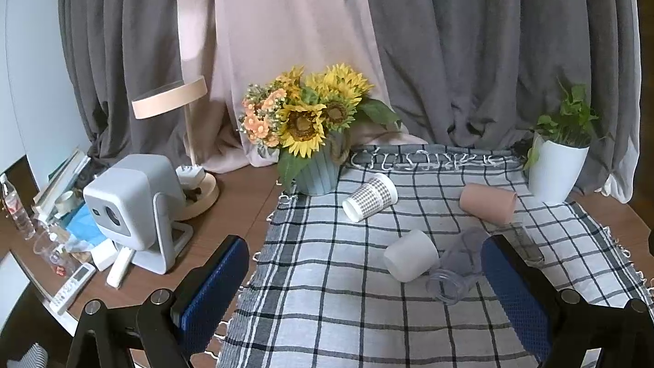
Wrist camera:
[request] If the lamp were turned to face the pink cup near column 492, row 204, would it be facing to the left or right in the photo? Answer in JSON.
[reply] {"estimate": "right"}
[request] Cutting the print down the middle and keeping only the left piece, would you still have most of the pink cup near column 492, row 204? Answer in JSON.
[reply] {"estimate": "no"}
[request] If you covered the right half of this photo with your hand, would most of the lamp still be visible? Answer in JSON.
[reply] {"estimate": "yes"}
